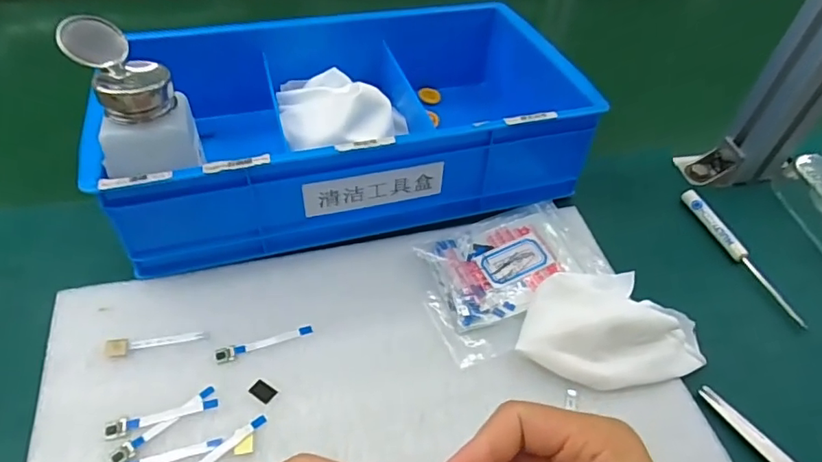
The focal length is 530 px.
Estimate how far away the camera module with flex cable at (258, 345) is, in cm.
33.5
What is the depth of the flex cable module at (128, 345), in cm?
33.1
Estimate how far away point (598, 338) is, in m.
0.329
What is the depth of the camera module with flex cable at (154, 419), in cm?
30.3
